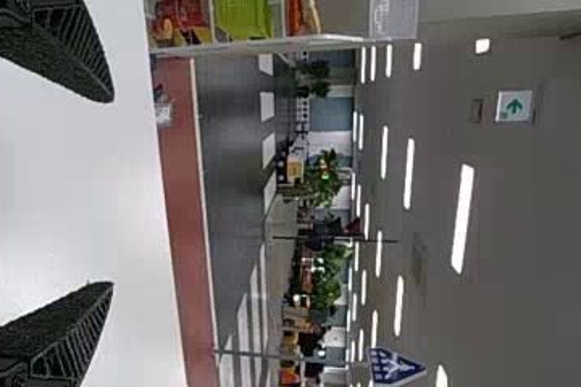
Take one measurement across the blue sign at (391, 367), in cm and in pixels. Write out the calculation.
True size ≈ 44.6 cm
Opposite edges: (372, 367), (425, 367)
Apparent size = 425 - 372 = 53 px
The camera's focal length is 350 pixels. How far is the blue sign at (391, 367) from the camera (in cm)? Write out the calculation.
Depth = focal length · true size / apparent size = 350 · 44.6 / 53 = 294.5 cm
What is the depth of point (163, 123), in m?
2.122
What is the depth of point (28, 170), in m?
0.291
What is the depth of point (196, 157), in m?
3.117
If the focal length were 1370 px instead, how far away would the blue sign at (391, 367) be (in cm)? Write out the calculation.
Depth = focal length · true size / apparent size = 1370 · 44.6 / 53 = 1152.9 cm
